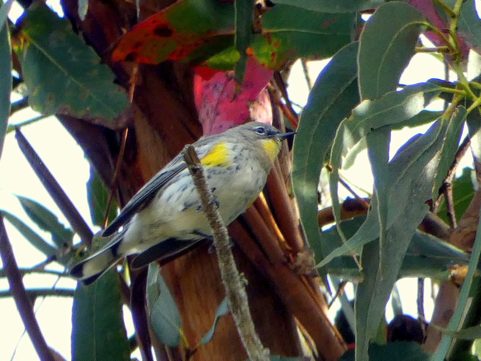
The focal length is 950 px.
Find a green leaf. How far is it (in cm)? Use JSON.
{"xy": [320, 133], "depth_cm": 43.1}
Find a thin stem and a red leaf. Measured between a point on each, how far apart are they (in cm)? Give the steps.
Thin stem: at (421, 301), depth: about 53.4 cm
Red leaf: at (223, 101), depth: about 50.5 cm
Difference across the image: about 15.6 cm
Depth difference = 53.4 - 50.5 = 2.9 cm
Total distance = sqrt(difference across the image^2 + depth difference^2) = sqrt(15.6^2 + 2.9^2) = 15.9 cm
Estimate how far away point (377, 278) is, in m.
0.41
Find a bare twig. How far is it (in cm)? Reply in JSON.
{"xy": [54, 189], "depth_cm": 52.1}
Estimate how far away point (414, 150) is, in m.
0.42
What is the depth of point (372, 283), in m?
0.41
